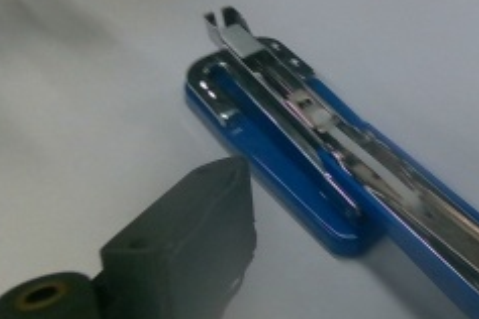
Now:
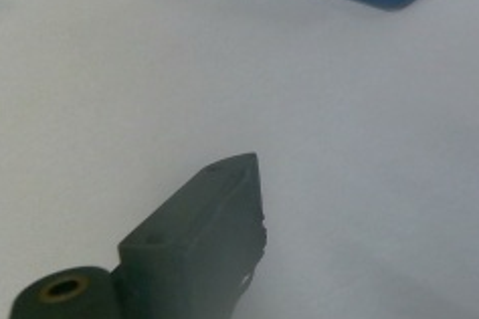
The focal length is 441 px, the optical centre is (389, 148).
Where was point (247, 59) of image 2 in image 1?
hidden
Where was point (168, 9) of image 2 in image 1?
[73, 174]
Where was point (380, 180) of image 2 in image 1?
out of view
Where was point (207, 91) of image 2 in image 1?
out of view
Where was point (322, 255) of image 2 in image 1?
out of view
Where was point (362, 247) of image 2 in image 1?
out of view
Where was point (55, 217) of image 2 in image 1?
out of view
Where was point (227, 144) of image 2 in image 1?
out of view
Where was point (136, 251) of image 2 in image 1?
on the gripper
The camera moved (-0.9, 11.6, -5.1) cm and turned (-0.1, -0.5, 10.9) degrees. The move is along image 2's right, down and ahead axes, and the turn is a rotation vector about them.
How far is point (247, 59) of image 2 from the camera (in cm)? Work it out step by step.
Same point in image 1: hidden, so can't triangulate
Depth by eye ≈ 20.8 cm
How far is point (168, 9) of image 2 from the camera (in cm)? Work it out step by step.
Same point in image 1: (73, 174)
Lens distortion: small
With the camera's turn undone = (73, 174) rotated by (0.1, 0.5, -10.9) degrees = (89, 232)
Parallax in y = 232 - 9 = 223 px
Pixels from centre = 232 - 148 = 84 px
Depth = (focal length * move down - pixels from centre * move ahead) / parallax = (441 * 11.6 - 84 * (-5.1)) / 223 = (5115.6 - (-428.4)) / 223 = 5544 / 223 = 24.9 cm
